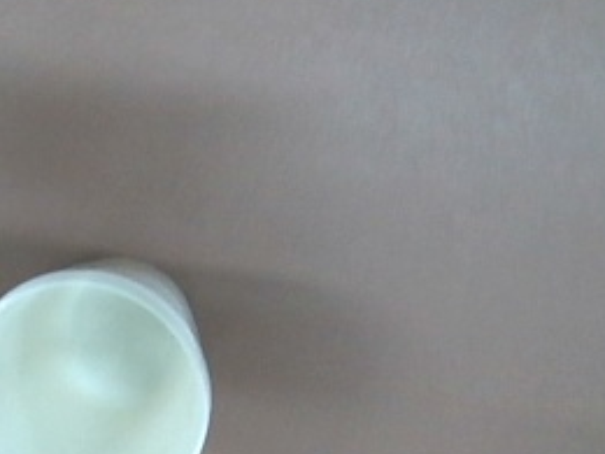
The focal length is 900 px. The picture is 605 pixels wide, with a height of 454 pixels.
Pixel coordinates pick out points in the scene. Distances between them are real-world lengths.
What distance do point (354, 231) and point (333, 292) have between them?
24mm

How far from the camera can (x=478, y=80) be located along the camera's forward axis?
1.085 feet

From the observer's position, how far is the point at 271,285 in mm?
336

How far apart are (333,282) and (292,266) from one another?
0.054 ft

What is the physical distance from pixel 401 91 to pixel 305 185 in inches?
1.87

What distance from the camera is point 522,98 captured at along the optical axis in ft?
1.09

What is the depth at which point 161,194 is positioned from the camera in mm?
329

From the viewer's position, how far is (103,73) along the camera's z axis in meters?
0.32

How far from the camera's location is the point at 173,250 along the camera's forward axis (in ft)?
1.09

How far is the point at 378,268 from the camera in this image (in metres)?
0.34

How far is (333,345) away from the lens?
1.118 feet

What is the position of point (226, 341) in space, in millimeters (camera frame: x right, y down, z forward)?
(-29, 43, 338)

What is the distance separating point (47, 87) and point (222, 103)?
0.06 m

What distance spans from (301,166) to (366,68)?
42 mm

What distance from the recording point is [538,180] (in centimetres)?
33.7

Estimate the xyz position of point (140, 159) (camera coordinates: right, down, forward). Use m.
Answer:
(-0.060, -0.025, 0.327)

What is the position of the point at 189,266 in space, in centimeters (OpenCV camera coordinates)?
(-4.3, 1.5, 33.3)
